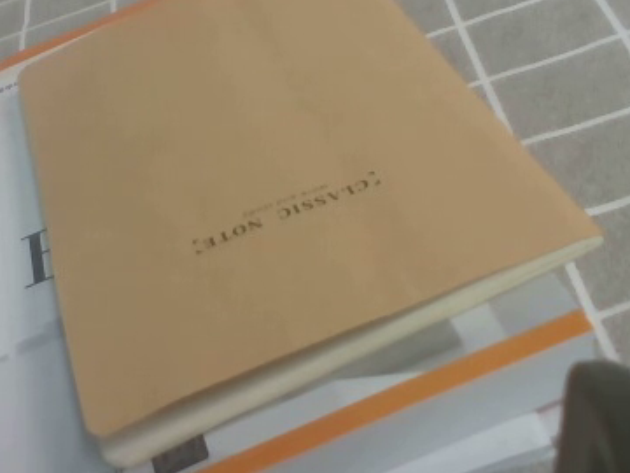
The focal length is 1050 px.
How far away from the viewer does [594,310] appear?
30.8cm

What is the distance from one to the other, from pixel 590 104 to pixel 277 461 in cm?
17.0

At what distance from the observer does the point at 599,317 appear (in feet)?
1.00

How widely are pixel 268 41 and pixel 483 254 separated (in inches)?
6.15

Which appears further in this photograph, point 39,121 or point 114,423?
point 39,121

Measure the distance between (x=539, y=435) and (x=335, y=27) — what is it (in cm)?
18.0

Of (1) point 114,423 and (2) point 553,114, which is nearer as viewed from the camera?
(1) point 114,423

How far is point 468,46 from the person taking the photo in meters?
0.41

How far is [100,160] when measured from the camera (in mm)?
382

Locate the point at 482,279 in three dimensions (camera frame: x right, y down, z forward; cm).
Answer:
(4.4, 1.1, 28.2)

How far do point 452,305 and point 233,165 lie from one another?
4.05 inches

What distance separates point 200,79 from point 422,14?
97 millimetres

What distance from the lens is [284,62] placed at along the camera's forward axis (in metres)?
0.39

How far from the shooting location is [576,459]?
0.10 metres

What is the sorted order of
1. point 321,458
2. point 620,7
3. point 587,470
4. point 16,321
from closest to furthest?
point 587,470, point 321,458, point 16,321, point 620,7

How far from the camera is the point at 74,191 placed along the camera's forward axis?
0.37m

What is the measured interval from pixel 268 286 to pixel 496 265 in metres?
0.07

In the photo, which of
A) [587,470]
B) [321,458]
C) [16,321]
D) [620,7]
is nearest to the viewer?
[587,470]

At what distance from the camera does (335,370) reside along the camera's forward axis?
0.29 metres

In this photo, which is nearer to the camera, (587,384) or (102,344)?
(587,384)

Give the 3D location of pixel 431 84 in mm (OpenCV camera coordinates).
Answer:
(38, -49, 350)

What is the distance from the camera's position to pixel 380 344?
0.29 meters

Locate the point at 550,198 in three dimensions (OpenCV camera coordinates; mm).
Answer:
(64, -10, 296)
